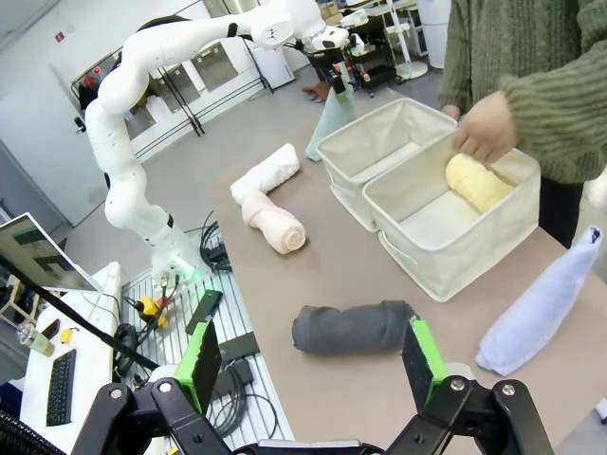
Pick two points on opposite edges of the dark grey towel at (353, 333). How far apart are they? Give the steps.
Physical size ≈ 7.4 cm
Endpoints: (352, 308), (355, 353)
Size in the image = √((355 - 352)² + (353 - 308)²) = 45 px
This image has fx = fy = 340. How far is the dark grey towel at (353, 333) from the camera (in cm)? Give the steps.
Distance from the camera = focal length × physical size / size in the image = 340 × 7.4 / 45 = 55.9 cm
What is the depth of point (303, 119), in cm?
322.9
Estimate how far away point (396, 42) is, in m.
2.944
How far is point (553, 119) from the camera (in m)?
0.350
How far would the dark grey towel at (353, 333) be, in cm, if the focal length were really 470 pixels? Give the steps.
Distance from the camera = focal length × physical size / size in the image = 470 × 7.4 / 45 = 77.3 cm
